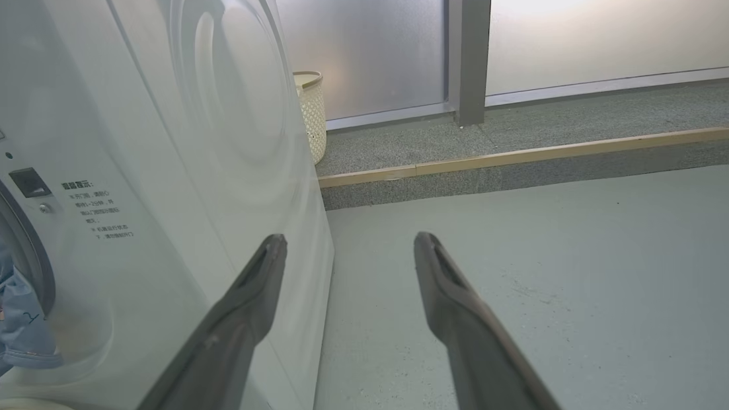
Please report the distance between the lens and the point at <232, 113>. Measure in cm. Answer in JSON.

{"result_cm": 31.9}

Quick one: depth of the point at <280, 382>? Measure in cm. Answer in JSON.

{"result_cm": 38.6}

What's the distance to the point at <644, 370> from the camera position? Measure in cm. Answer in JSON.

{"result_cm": 49.0}

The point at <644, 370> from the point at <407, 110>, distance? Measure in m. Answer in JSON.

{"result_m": 0.836}

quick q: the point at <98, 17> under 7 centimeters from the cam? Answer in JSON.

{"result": false}

